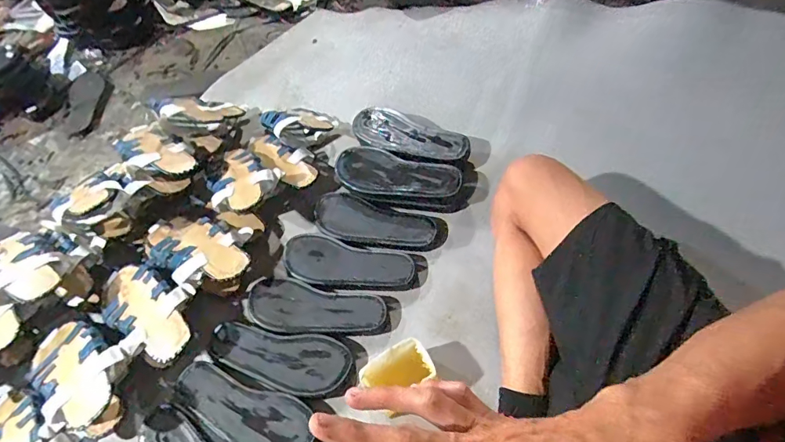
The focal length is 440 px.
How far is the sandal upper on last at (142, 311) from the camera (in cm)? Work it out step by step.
Endpoints: (109, 276), (184, 347)
Real span ≈ 16.8 cm
Apparent span = √((184 - 109)² + (347 - 276)²) = 103 px
Distance = focal length · real span / apparent span = 440 · 16.8 / 103 = 71.8 cm
